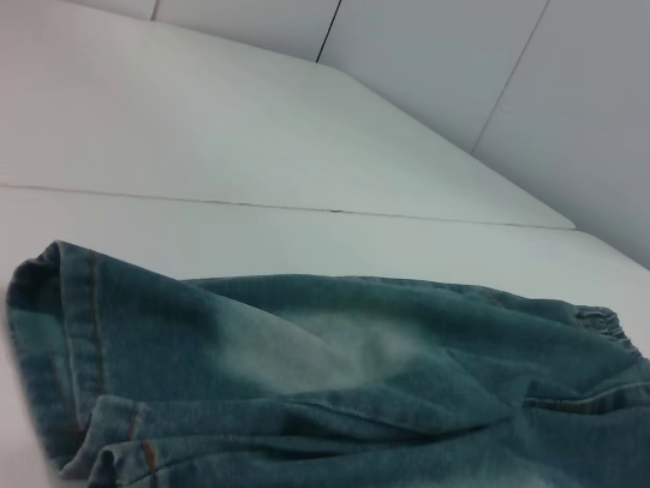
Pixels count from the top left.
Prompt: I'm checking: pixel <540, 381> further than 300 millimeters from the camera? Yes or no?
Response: yes

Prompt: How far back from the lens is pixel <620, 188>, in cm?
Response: 102.8

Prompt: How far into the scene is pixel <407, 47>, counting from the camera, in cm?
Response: 126.9

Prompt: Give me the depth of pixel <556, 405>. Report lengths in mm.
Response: 473

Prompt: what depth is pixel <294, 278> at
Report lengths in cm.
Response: 47.5

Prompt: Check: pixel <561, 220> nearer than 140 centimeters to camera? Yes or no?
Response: yes

